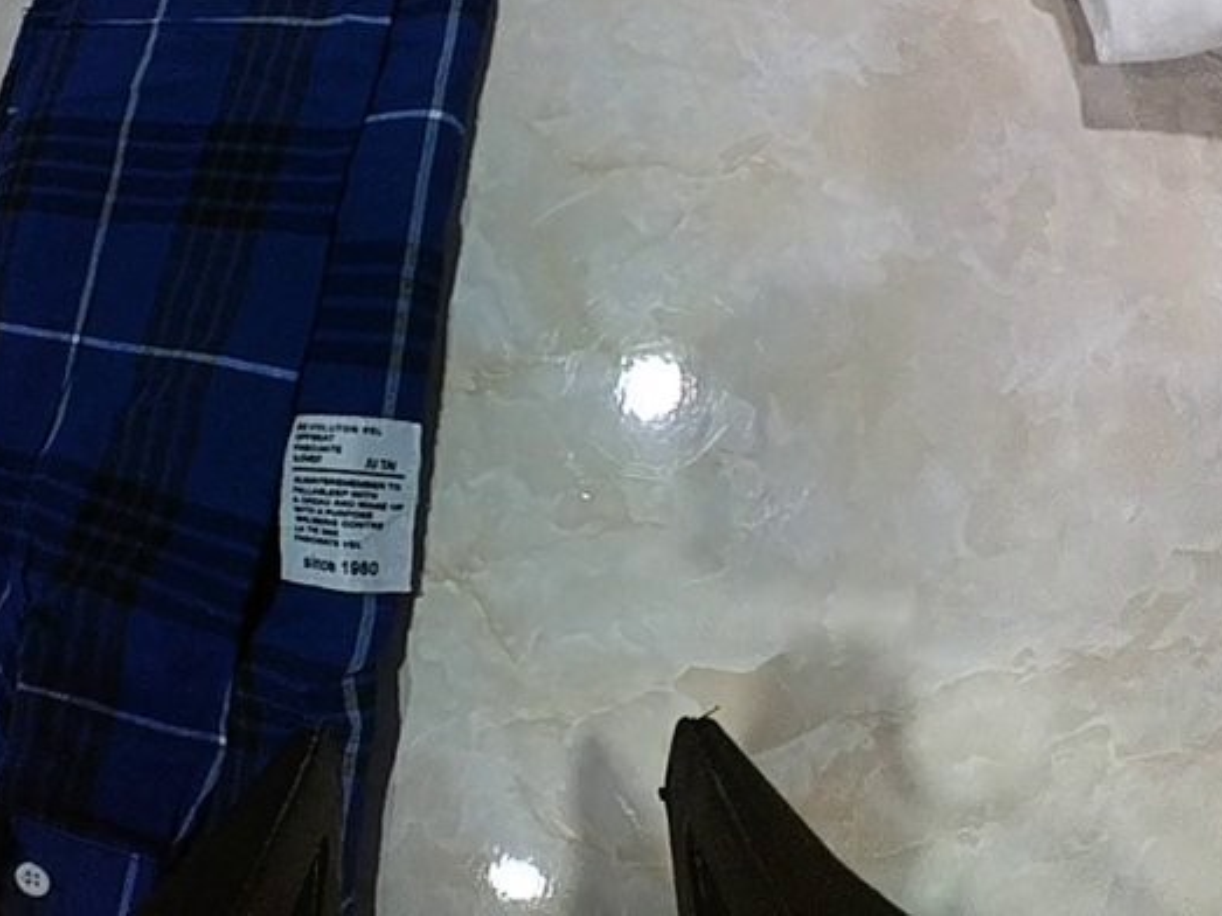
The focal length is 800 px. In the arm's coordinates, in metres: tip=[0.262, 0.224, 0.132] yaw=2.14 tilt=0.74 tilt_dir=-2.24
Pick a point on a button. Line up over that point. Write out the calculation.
Button: at (31, 879)
Spot straight below the gripper: (631, 651)
Offset right in the image ~ -0.189 m
Offset up in the image ~ -0.089 m
Image right, in the arm's axes = (cos(yaw), sin(yaw)) = (cos(2.14), sin(2.14)) = (-0.539, 0.842)
Image up, in the arm's axes = (-sin(yaw), cos(yaw)) = (-0.842, -0.539)
Move = offset right * image right + offset up * image up = -0.189 * (-0.539, 0.842) + (-0.089) * (-0.842, -0.539) = (0.177, -0.111) m
New position = tip + move = (0.262, 0.224) + (0.177, -0.111) = (0.439, 0.113) m
Length of the move = sqrt(0.177**2 + (-0.111)**2) = 0.209 m
Already lined up (within 0.02 m)? 0.209 >= 0.02, so no
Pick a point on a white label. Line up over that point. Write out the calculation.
White label: at (346, 466)
Spot straight below the gripper: (631, 651)
Offset right in the image ~ -0.074 m
Offset up in the image ~ 0.053 m
Image right, in the arm's axes = (cos(yaw), sin(yaw)) = (cos(2.14), sin(2.14)) = (-0.539, 0.842)
Image up, in the arm's axes = (-sin(yaw), cos(yaw)) = (-0.842, -0.539)
Move = offset right * image right + offset up * image up = -0.074 * (-0.539, 0.842) + 0.053 * (-0.842, -0.539) = (-0.005, -0.091) m
New position = tip + move = (0.262, 0.224) + (-0.005, -0.091) = (0.257, 0.133) m
Length of the move = sqrt((-0.005)**2 + (-0.091)**2) = 0.091 m
Already lined up (within 0.02 m)? 0.091 >= 0.02, so no
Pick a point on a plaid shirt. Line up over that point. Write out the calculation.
Plaid shirt: at (202, 227)
Spot straight below the gripper: (631, 651)
Offset right in the image ~ -0.128 m
Offset up in the image ~ 0.133 m
Image right, in the arm's axes = (cos(yaw), sin(yaw)) = (cos(2.14), sin(2.14)) = (-0.539, 0.842)
Image up, in the arm's axes = (-sin(yaw), cos(yaw)) = (-0.842, -0.539)
Move = offset right * image right + offset up * image up = -0.128 * (-0.539, 0.842) + 0.133 * (-0.842, -0.539) = (-0.043, -0.179) m
New position = tip + move = (0.262, 0.224) + (-0.043, -0.179) = (0.219, 0.045) m
Length of the move = sqrt((-0.043)**2 + (-0.179)**2) = 0.184 m
Already lined up (within 0.02 m)? 0.184 >= 0.02, so no
